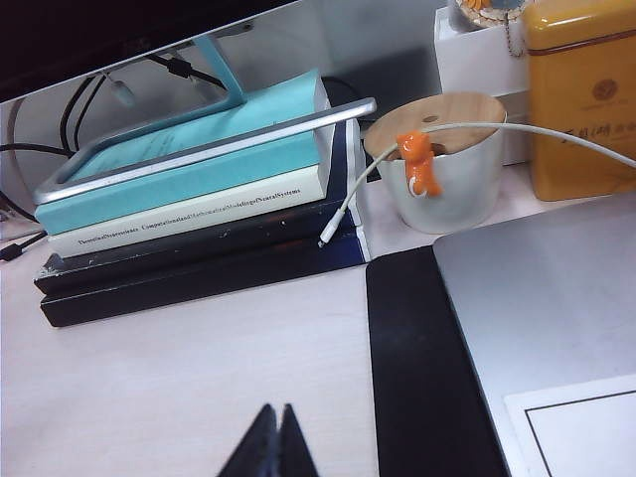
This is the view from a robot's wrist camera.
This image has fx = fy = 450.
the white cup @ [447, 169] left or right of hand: Right.
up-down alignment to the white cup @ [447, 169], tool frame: 44 mm down.
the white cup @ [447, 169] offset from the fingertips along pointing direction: 235 mm.
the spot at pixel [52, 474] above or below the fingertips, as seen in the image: Below.
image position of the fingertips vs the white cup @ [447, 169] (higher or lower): Lower.
